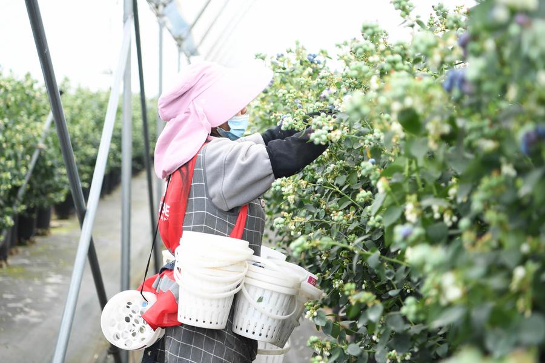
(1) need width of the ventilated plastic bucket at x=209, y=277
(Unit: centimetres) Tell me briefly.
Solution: roughly 20 cm
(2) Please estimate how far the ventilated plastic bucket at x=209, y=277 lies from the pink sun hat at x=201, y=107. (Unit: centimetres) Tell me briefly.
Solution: Roughly 59 cm in a straight line.
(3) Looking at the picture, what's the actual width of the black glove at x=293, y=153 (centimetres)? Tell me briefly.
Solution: About 11 cm across.
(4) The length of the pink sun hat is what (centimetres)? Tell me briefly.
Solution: I'd say 45 cm.
